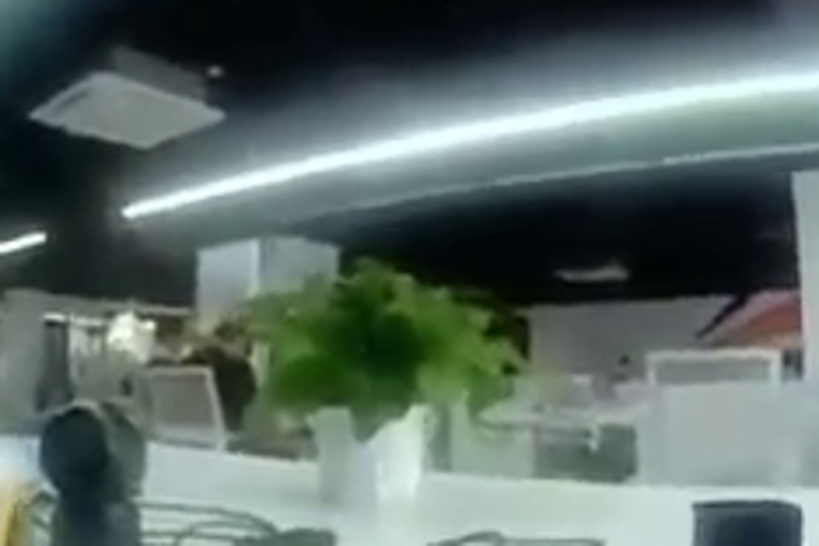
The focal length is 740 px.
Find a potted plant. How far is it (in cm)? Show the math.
Position in the image: (365, 351)
Endpoints: (301, 419), (478, 306)
Apparent size = √((478 - 301)² + (419 - 306)²) = 210 px
Physical size ≈ 26.4 cm
Depth = focal length · physical size / apparent size = 740 · 26.4 / 210 = 93.0 cm
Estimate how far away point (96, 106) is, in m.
3.613
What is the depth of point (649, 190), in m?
5.089
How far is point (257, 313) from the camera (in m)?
0.938
